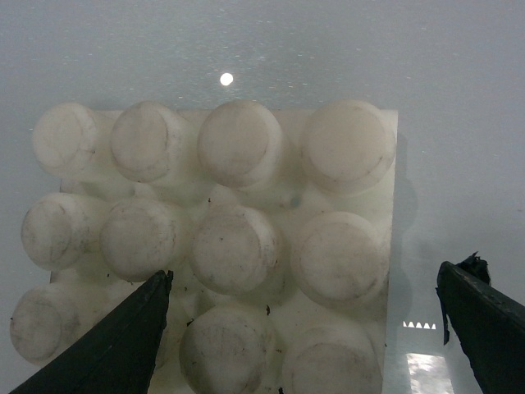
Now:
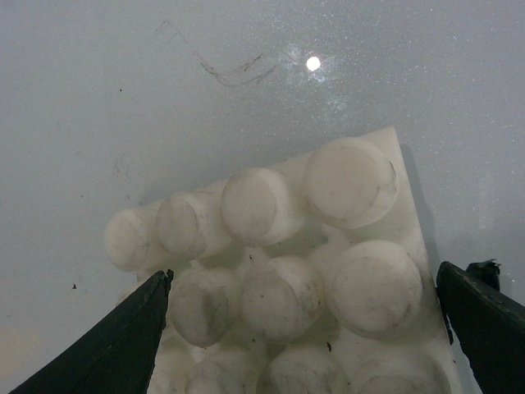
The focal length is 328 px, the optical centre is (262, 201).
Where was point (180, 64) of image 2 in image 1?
out of view
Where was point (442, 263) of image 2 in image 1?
on the gripper
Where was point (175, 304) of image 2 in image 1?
moved
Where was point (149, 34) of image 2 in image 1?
out of view
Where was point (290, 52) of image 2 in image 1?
out of view
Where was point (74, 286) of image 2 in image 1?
out of view
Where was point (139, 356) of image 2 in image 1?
on the gripper
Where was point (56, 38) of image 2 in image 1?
out of view
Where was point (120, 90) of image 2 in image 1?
out of view
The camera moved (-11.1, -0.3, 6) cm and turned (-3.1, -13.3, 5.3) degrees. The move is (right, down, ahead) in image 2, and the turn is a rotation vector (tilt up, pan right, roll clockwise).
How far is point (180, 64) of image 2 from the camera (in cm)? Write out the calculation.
Same point in image 1: out of view, so can't triangulate
Depth ≈ 14.5 cm
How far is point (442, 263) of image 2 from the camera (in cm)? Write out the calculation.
Same point in image 1: it moves with the camera, so can't triangulate
Depth ≈ 10.0 cm
